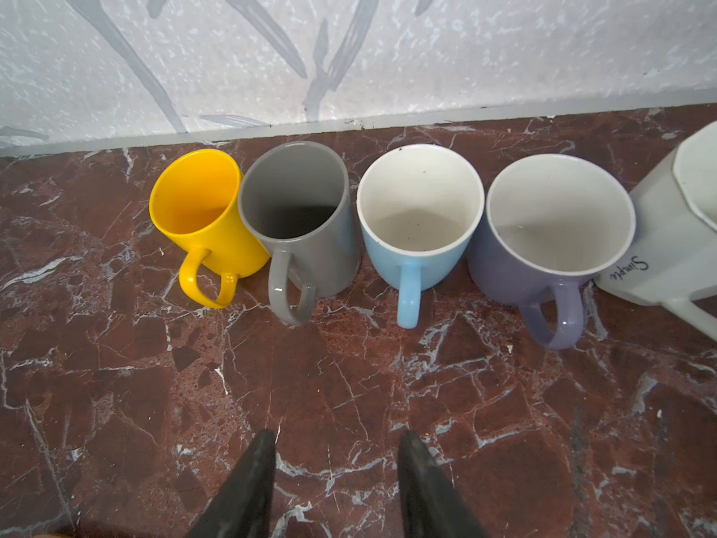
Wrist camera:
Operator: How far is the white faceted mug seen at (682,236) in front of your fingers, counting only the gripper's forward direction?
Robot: Around 9.7 cm forward.
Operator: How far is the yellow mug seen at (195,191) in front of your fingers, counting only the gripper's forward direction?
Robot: Around 22.7 cm forward.
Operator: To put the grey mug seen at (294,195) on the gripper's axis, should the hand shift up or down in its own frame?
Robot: In the tool frame, pointing straight at the grey mug seen at (294,195) requires the gripper to move up.
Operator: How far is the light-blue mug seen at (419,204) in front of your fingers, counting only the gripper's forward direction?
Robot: Around 19.7 cm forward.
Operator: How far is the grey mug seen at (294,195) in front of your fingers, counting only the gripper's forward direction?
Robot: Around 19.5 cm forward.
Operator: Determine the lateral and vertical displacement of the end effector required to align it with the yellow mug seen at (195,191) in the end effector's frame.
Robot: The alignment correction needed for the yellow mug seen at (195,191) in the gripper's own frame is 12.5 cm left and 2.2 cm up.
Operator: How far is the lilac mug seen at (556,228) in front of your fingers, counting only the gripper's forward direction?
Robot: Around 17.6 cm forward.
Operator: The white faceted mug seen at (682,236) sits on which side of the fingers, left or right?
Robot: Right for the white faceted mug seen at (682,236).
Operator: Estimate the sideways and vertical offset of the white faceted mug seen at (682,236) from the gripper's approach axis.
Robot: Move the gripper 20.0 cm right and 2.8 cm up.
